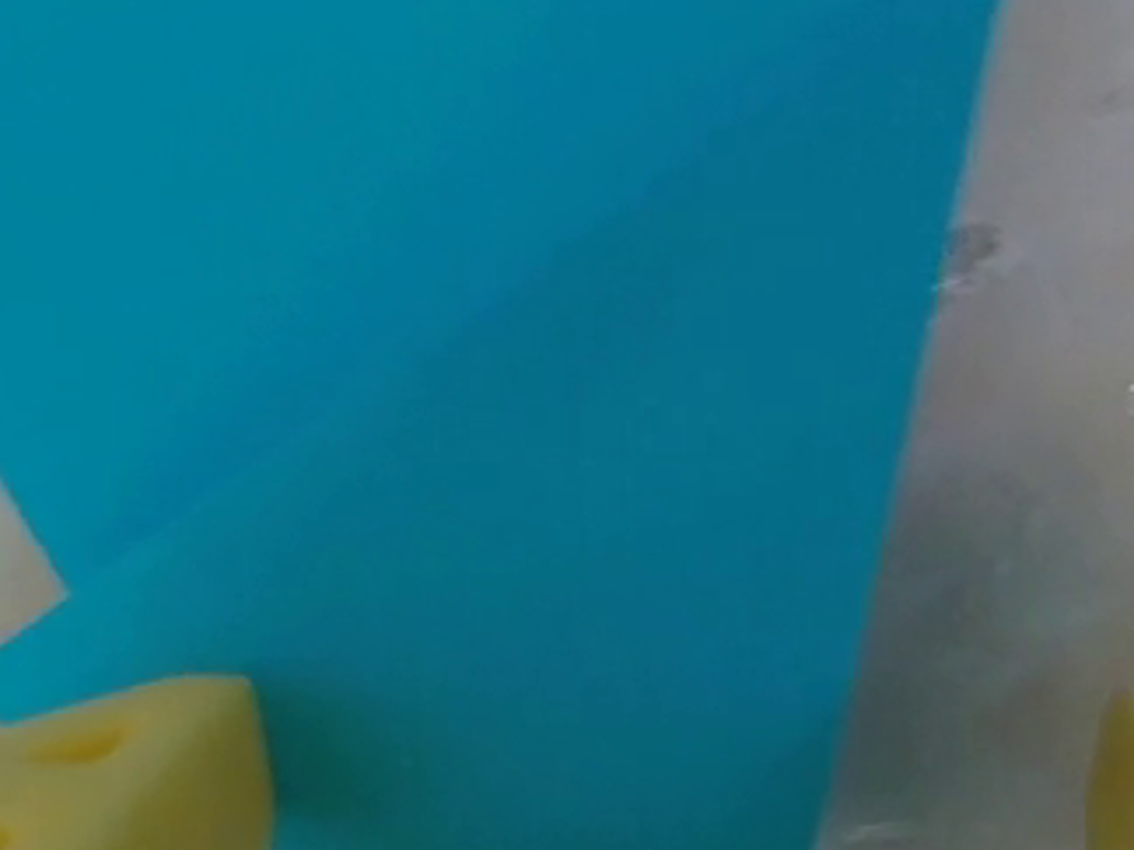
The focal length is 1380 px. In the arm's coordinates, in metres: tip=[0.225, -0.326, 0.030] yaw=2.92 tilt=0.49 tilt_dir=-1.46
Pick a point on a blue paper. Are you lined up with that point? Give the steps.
Blue paper: pixel (453, 166)
Going straight down, the gripper lands at: (720, 671)
Gap right in the picture: about -0.024 m
Gap up in the picture: about 0.042 m
Picture right, in the arm's axes = (cos(yaw), sin(yaw)) = (cos(2.92), sin(2.92)) = (-0.976, 0.220)
Picture up, in the arm's axes = (-sin(yaw), cos(yaw)) = (-0.220, -0.976)
Move = gap right * picture right + gap up * picture up = -0.024 * (-0.976, 0.220) + 0.042 * (-0.220, -0.976) = (0.014, -0.046) m
New position = tip + move = (0.225, -0.326) + (0.014, -0.046) = (0.239, -0.372) m
Length of the move = sqrt(0.014^2 + (-0.046)^2) = 0.048 m
Lined up (within 0.02 m)? 0.048 >= 0.02, so no
